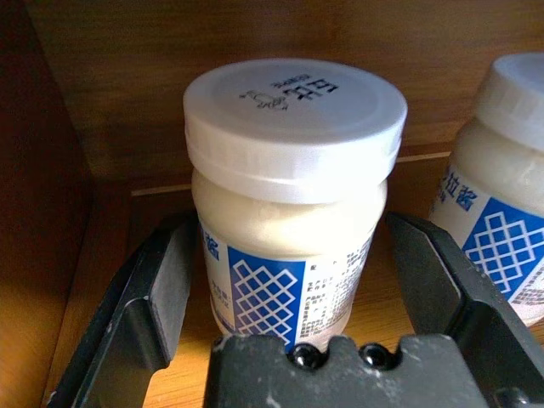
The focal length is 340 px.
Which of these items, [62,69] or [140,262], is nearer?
[140,262]

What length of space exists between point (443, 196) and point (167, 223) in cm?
10.3

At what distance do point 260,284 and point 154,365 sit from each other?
3.2 centimetres

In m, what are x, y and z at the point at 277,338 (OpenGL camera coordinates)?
(0.001, -0.024, -0.060)

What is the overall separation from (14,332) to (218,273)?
7.1cm

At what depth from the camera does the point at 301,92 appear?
8.1 centimetres

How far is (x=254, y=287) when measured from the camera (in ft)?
0.306

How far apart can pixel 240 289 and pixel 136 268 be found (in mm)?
32

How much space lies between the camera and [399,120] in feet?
0.235

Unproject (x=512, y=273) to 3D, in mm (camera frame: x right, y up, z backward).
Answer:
(82, -24, -113)

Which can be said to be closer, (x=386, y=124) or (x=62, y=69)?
(x=386, y=124)

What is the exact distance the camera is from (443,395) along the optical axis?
0.172 ft

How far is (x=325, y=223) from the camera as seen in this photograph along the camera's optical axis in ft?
0.258

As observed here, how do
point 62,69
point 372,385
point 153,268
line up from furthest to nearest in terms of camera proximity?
point 62,69 > point 153,268 > point 372,385

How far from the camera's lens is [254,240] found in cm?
8.1

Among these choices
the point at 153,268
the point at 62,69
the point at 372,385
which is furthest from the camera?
the point at 62,69

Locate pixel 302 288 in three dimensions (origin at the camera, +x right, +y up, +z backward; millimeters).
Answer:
(8, -23, -92)

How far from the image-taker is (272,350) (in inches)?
2.28

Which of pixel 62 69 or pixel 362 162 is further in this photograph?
pixel 62 69

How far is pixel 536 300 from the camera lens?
0.389 feet

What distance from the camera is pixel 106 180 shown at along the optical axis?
0.692ft

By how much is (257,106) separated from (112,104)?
0.143 metres
